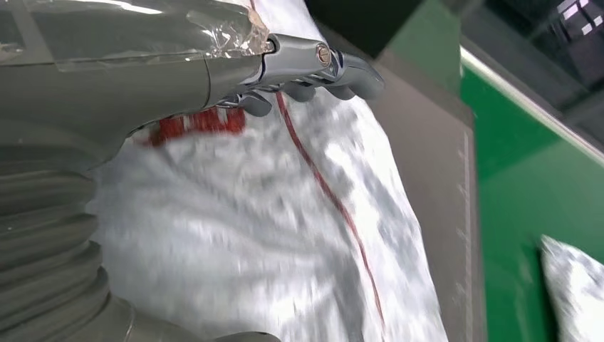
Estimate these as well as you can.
### Estimate the camera's range to the spot at pixel 560,91.
The distance between the lens and the spot at pixel 560,91 is 2.5m.

